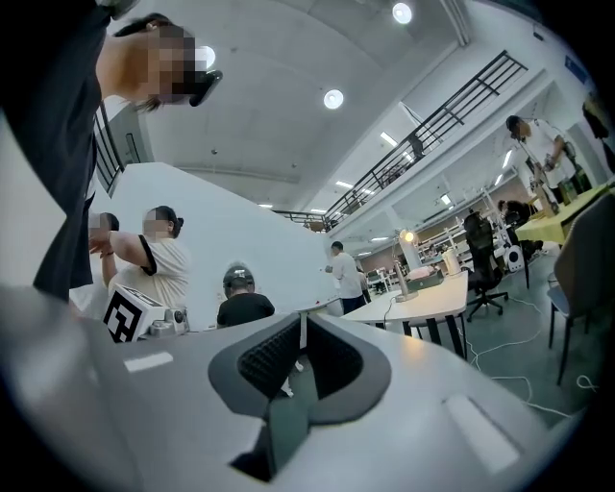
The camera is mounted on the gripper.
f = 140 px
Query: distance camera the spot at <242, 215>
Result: 86.7 inches
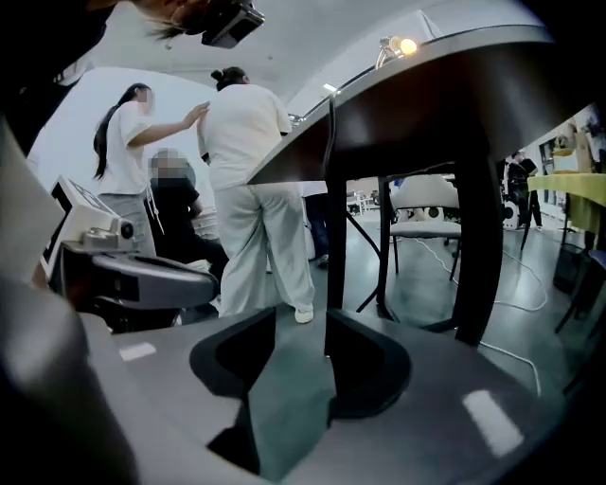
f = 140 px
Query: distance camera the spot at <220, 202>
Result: 22.8 inches
